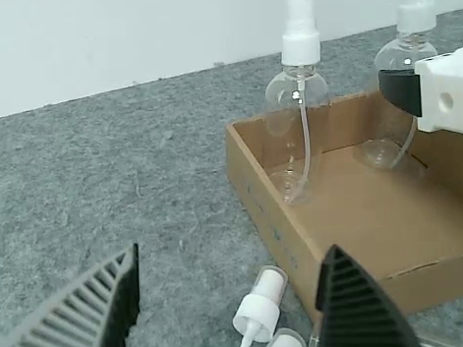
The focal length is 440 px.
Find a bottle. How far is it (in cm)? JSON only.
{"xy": [297, 93], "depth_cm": 27.0}
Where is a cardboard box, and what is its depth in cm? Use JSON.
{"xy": [424, 234], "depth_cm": 27.7}
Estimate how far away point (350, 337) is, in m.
0.089
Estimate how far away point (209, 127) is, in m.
0.380
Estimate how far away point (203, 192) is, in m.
0.320
